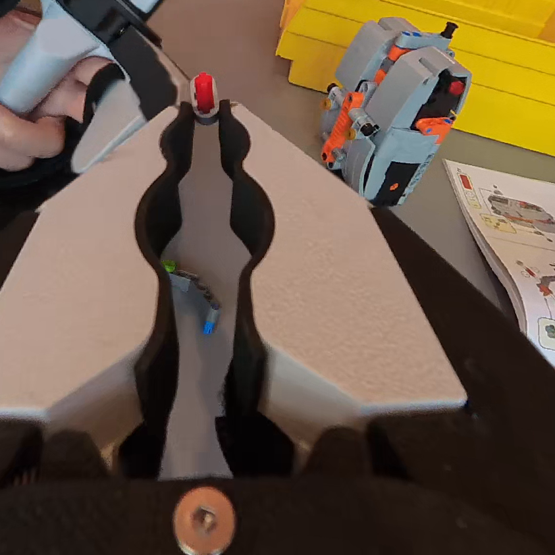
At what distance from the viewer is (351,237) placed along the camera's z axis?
0.092 metres

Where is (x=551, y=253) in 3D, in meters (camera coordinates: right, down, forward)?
(0.180, -0.023, 0.385)

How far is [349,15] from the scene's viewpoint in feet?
1.289

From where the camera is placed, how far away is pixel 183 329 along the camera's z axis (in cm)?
28.0

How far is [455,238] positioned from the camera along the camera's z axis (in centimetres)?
38.8

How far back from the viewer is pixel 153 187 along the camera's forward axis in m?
0.098

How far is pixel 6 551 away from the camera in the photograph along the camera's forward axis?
0.053 m

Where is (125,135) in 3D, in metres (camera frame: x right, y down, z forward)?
(-0.058, -0.055, 0.190)

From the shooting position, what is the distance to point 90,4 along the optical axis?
0.206 meters

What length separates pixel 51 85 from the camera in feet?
0.740

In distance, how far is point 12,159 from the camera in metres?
0.233
